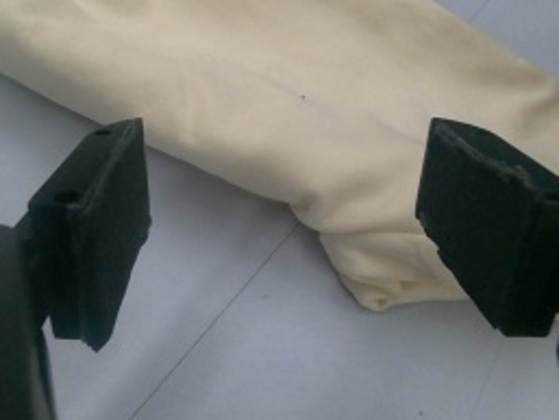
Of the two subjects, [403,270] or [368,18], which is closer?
[403,270]

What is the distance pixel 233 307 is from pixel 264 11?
0.455ft

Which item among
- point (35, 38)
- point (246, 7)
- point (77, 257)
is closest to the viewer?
point (77, 257)

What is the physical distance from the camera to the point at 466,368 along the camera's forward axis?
184 mm

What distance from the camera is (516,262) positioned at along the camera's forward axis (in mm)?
83

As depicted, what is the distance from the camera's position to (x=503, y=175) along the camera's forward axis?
3.41 inches

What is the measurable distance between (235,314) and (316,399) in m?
0.040

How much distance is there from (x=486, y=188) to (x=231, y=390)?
4.23 inches

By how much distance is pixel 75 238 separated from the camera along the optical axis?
74 millimetres

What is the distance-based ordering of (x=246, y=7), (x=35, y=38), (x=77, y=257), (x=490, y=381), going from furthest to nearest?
(x=246, y=7) > (x=490, y=381) > (x=35, y=38) > (x=77, y=257)

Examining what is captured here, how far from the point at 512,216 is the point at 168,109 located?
0.119 m

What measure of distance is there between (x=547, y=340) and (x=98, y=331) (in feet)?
0.613

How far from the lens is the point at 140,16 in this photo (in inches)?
7.90

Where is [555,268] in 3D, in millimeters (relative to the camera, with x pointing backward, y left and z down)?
(-82, -47, 10)

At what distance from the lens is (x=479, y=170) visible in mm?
92

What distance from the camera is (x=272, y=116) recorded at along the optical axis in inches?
6.79

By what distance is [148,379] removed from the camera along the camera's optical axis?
5.99 inches

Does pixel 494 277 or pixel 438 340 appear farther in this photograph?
pixel 438 340

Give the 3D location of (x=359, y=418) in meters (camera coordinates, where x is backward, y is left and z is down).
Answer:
(-0.165, -0.027, 0.071)

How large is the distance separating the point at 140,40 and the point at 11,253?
12.5 cm

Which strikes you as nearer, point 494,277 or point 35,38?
point 494,277

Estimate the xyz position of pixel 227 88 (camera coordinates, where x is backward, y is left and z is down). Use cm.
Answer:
(-17.2, 1.9, -4.5)

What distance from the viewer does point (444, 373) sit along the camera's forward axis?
7.13 inches
